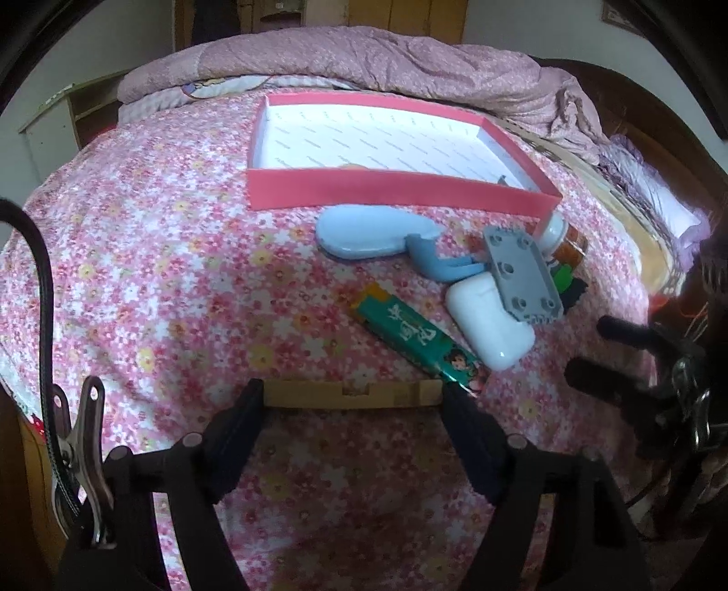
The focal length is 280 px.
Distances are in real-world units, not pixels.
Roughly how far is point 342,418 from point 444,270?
0.097 m

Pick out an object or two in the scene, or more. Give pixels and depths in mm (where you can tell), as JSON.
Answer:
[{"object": "rumpled pink quilt", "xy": [387, 59]}, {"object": "notched wooden bar", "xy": [351, 392], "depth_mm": 112}, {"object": "grey studded plate", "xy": [521, 277], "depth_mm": 145}, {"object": "light-blue holder", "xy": [369, 232], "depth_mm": 158}, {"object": "white case", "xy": [489, 325], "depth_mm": 132}, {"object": "green lighter", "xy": [417, 339], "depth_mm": 132}]

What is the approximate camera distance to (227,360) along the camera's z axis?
0.124m

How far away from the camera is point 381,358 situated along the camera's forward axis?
0.440 ft

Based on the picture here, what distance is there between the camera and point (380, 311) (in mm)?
137

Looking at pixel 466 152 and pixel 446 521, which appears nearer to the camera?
pixel 446 521

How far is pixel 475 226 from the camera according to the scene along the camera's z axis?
0.651 ft

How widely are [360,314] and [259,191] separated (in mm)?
103

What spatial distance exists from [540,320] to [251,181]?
190 millimetres

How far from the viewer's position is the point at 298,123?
0.249m

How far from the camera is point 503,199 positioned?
0.647 ft

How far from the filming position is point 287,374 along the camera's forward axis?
125 millimetres

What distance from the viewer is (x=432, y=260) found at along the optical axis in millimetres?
149

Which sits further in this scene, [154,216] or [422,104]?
[422,104]

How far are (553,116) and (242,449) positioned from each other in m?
1.168

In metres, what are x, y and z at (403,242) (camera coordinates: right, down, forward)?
(0.030, -0.040, 0.159)

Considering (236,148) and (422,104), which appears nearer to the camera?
(236,148)

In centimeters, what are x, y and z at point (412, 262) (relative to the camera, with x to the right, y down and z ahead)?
(3.7, -3.0, 16.8)
